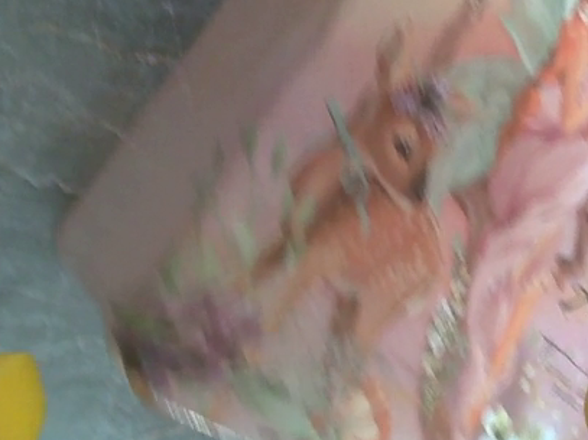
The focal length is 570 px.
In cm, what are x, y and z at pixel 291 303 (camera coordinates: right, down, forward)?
(0.0, 1.6, 10.8)

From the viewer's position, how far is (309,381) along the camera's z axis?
115 millimetres

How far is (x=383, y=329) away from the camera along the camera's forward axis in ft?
0.40

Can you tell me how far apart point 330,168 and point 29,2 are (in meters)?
0.10

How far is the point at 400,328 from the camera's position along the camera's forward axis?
12.6 centimetres

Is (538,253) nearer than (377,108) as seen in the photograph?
No

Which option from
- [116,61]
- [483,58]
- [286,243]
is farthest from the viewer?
[116,61]

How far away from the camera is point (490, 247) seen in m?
0.14

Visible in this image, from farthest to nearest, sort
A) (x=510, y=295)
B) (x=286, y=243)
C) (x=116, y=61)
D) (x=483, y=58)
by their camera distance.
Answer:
1. (x=116, y=61)
2. (x=510, y=295)
3. (x=483, y=58)
4. (x=286, y=243)

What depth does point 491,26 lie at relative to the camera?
126 mm

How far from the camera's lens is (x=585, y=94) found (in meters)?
0.15

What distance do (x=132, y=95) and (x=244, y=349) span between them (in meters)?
0.10

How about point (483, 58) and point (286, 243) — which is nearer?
point (286, 243)

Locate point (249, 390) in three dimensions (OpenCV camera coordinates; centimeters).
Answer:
(-0.8, 3.1, 10.7)

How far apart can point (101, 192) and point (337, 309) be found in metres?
0.08

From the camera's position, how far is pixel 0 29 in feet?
0.49

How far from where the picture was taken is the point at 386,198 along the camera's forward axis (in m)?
0.12

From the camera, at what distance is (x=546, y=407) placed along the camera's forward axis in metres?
0.16

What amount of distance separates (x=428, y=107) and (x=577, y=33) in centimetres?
5.8

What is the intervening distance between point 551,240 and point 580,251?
15 millimetres

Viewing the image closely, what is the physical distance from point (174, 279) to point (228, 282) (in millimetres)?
10

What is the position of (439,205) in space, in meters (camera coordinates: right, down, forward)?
(0.032, -0.003, 0.125)

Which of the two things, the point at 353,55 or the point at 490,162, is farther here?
the point at 490,162
